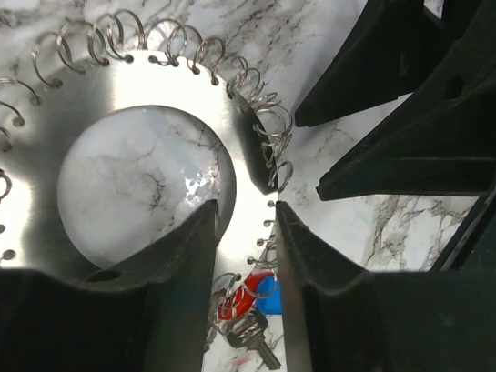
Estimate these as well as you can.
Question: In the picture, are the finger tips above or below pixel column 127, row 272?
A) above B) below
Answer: A) above

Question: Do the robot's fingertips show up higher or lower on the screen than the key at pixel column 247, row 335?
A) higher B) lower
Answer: A) higher

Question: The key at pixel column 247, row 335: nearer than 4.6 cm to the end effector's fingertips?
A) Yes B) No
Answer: B) No

